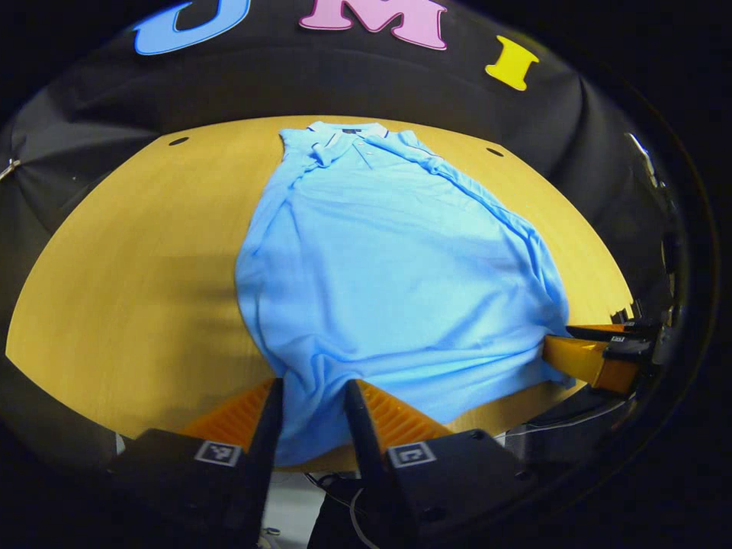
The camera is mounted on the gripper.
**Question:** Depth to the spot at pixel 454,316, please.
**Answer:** approx. 184 millimetres

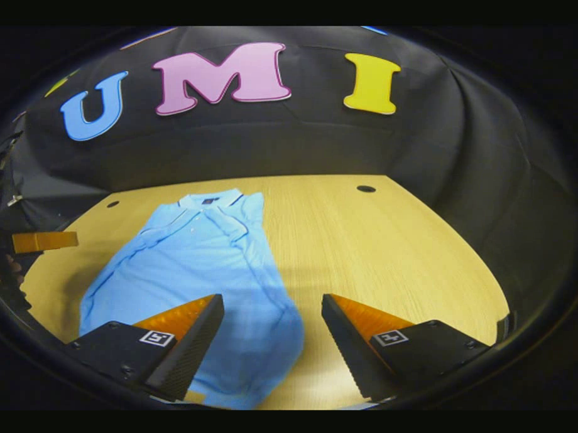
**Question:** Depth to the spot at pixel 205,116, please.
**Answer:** approx. 469 millimetres

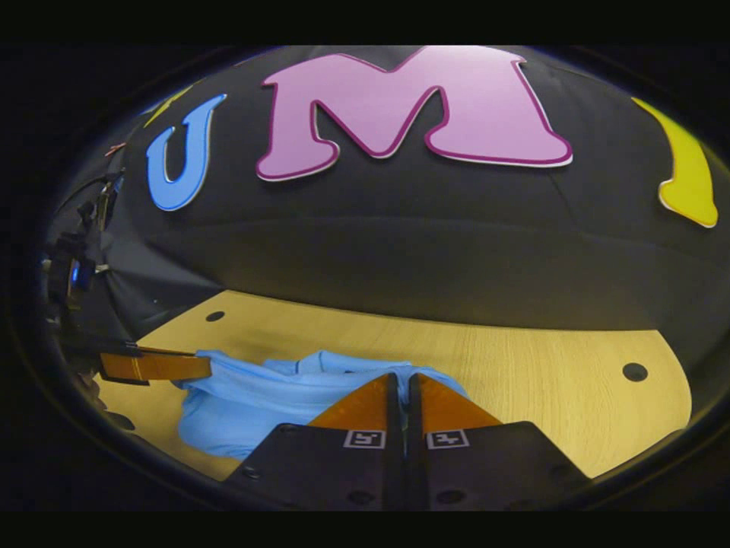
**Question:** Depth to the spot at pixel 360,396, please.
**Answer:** approx. 108 millimetres

